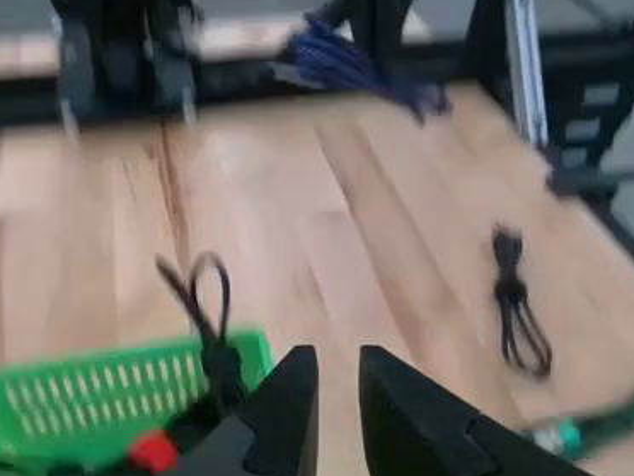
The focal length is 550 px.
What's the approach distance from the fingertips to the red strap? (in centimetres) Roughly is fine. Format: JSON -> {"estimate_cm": 12}
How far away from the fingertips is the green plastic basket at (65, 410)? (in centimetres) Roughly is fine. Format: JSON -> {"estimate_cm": 23}
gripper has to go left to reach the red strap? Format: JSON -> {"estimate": true}
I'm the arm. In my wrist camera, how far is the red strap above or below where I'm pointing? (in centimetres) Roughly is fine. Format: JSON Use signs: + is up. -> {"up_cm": -11}
